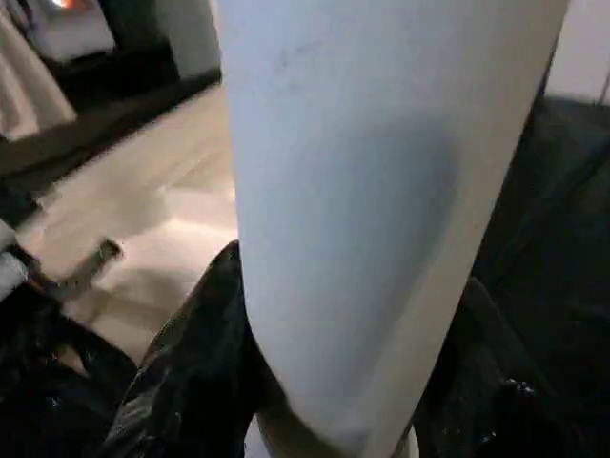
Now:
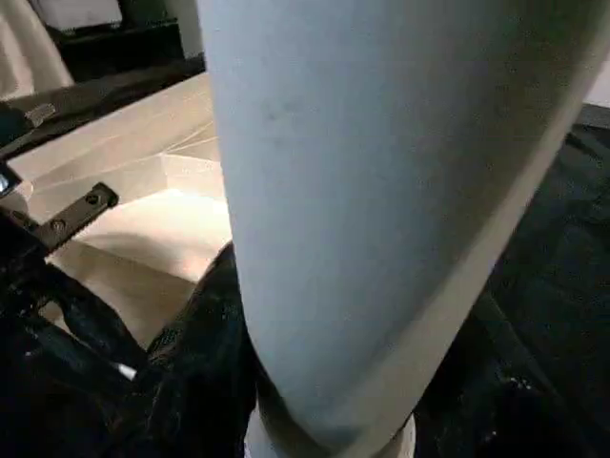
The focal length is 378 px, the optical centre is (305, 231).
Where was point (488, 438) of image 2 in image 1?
on the gripper
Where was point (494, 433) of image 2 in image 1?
on the gripper
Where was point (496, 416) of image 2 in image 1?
on the gripper
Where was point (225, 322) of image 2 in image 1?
on the gripper
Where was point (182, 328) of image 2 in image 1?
on the gripper
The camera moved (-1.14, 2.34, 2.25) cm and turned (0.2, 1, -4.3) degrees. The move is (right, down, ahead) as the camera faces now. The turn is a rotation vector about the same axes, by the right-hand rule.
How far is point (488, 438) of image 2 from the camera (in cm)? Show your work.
In image 1: it moves with the camera, so can't triangulate
Depth by eye ~ 6.3 cm
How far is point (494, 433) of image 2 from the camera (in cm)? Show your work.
In image 1: it moves with the camera, so can't triangulate
Depth by eye ~ 6.2 cm
